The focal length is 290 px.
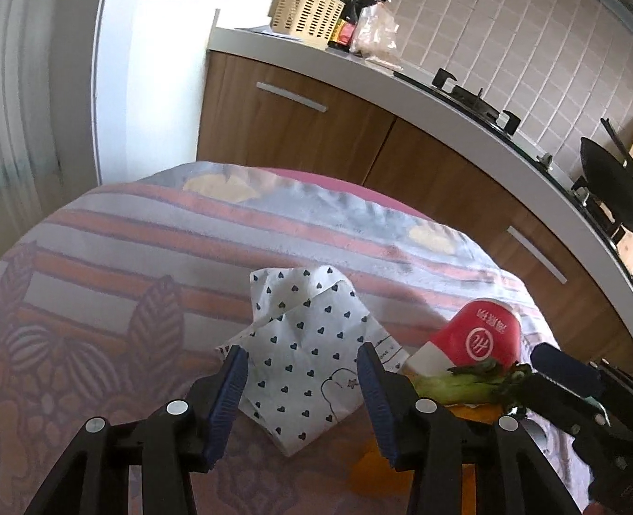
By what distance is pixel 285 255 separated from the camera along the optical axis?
17.8 cm

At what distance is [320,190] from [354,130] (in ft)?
0.769

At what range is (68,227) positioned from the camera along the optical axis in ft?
0.423

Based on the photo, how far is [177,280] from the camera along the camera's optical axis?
0.457 feet

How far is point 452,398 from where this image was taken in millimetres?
116

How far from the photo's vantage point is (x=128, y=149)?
0.431 meters

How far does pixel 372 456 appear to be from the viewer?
96 mm

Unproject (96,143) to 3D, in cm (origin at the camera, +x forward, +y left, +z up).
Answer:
(35.9, 37.1, 20.7)

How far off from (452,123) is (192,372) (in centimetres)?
40.4

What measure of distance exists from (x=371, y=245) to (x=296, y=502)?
0.175 meters

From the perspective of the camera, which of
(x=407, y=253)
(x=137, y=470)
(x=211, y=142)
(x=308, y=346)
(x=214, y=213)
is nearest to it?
(x=137, y=470)

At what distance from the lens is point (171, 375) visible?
108 millimetres

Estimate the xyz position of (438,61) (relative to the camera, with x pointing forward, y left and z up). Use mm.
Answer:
(707, -393, 635)

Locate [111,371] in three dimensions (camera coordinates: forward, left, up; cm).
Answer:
(9.6, 9.1, -4.9)

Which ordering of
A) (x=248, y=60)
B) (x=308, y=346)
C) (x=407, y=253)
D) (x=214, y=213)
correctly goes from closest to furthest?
(x=308, y=346) < (x=214, y=213) < (x=407, y=253) < (x=248, y=60)

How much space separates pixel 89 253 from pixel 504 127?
77.6 cm

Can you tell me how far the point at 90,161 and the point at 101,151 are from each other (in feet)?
0.141

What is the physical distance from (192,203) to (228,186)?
0.116ft

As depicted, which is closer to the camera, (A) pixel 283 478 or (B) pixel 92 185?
(A) pixel 283 478

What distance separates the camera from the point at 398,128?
0.384 m

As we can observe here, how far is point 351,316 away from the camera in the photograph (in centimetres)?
14.3

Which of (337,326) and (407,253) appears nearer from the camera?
(337,326)

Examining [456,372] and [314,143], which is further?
[314,143]
